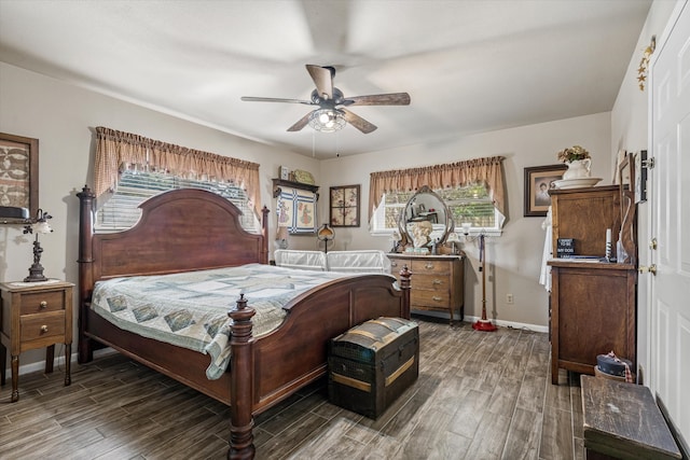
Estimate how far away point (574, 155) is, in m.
2.830
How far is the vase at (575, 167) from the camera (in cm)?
281.2
